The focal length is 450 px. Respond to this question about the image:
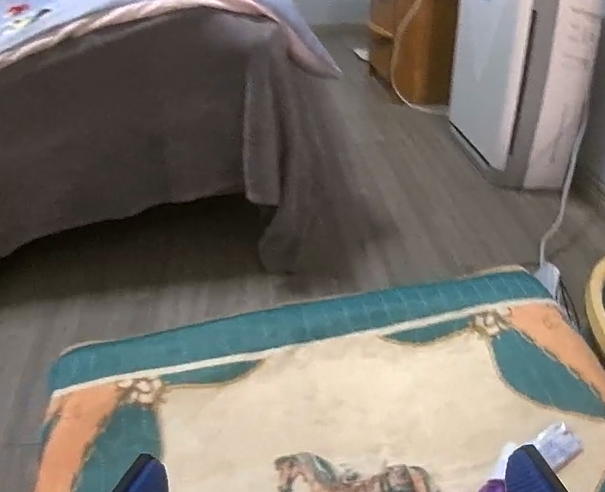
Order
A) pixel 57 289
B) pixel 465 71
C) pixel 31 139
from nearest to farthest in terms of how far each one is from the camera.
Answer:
1. pixel 31 139
2. pixel 57 289
3. pixel 465 71

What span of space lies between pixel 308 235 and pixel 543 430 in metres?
0.679

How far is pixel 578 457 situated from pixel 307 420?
0.735ft

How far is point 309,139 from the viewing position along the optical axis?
86.8 cm

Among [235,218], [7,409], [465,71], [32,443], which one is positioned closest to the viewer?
[32,443]

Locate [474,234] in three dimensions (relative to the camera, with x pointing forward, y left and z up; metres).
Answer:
(0.921, -0.369, 0.034)

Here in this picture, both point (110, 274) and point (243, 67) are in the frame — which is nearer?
point (243, 67)

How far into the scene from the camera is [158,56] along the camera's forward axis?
66.5 cm

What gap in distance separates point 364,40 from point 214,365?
268.7 centimetres

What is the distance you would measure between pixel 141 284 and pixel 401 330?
1.991 feet

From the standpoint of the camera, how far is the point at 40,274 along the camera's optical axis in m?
0.897

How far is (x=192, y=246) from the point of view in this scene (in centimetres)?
92.7

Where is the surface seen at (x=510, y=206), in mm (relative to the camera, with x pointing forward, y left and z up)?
(1017, -505, 115)

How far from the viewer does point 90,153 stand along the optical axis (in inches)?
28.68

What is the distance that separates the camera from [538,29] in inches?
32.84

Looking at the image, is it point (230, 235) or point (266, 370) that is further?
point (230, 235)

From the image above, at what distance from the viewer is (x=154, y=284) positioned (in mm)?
840

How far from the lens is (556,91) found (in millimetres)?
922

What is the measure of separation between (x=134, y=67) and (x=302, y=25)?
29.4 centimetres

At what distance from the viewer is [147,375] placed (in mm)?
365

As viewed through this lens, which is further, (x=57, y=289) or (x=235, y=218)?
(x=235, y=218)

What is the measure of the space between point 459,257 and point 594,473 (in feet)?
2.039

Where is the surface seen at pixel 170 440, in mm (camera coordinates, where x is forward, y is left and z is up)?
(321, 109, -151)
